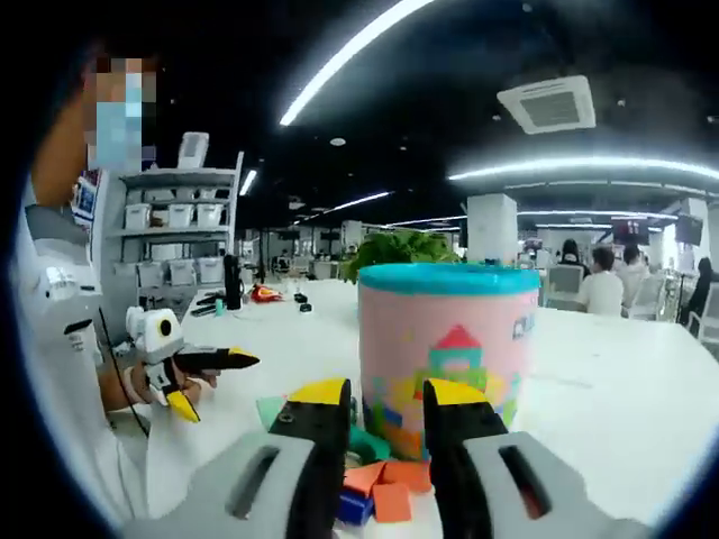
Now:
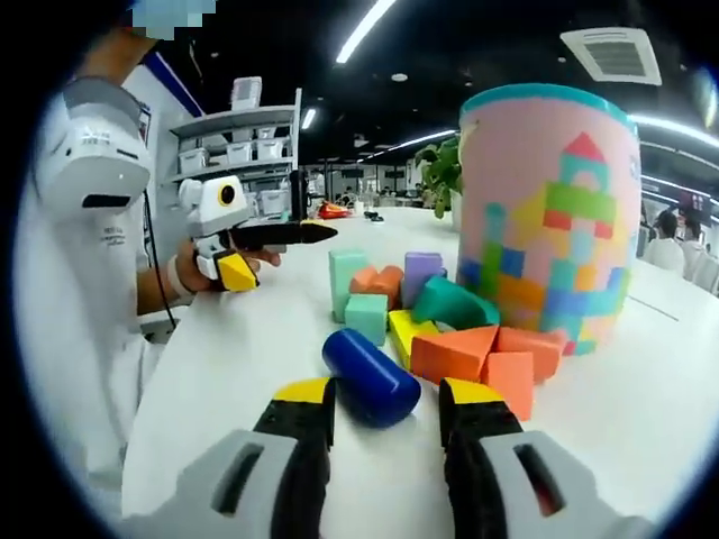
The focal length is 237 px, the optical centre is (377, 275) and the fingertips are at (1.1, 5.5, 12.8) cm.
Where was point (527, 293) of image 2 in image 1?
[408, 437]
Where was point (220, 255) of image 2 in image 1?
[167, 389]
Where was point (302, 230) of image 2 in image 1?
[232, 358]
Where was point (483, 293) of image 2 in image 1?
[378, 431]
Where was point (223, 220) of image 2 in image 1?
[165, 350]
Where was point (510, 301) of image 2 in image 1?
[397, 440]
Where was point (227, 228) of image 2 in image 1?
[169, 356]
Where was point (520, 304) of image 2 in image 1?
[404, 443]
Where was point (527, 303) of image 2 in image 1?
[409, 443]
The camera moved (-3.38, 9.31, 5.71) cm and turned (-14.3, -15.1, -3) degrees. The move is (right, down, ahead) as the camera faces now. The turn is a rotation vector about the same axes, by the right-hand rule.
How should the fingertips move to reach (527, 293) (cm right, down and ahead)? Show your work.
Match in image 1: (408, 437)
Lens distortion: too large to triangulate
Depth by eye ~ 14.3 cm
Right of the camera ~ 10.6 cm
Down from the camera ~ 1.3 cm
Offset = (right, down, depth) - fingertips = (10.6, 1.3, 14.3) - (1.1, 5.5, 12.8) = (9.5, -4.2, 1.5) cm
If I closed now, would that point be between the fingertips? no
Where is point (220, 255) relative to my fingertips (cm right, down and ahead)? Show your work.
Match in image 1: (167, 389)
Lens distortion: too large to triangulate
Depth by eye ~ 18.1 cm
Right of the camera ~ -14.4 cm
Down from the camera ~ -1.8 cm
Offset = (right, down, depth) - fingertips = (-14.4, -1.8, 18.1) - (1.1, 5.5, 12.8) = (-15.5, -7.3, 5.3) cm
If I closed now, would that point be between the fingertips? no
